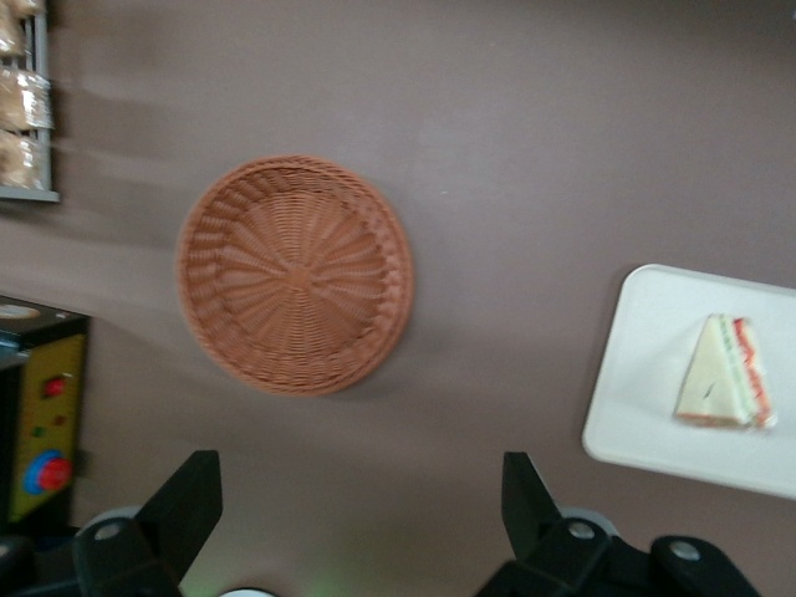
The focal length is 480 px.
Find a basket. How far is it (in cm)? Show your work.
Position in the image: (295, 273)
Endpoints: (296, 157), (296, 394)
Apparent span = 394 - 157 = 237 px
Physical span ≈ 29.1 cm
Depth = focal length × physical span / apparent span = 480 × 29.1 / 237 = 58.9 cm
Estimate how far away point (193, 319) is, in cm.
60.6
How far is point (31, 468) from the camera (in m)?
0.610
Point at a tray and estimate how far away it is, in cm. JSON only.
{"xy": [659, 398], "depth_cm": 62.8}
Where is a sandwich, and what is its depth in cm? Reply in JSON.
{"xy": [723, 389], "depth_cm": 57.9}
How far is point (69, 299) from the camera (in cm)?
66.4
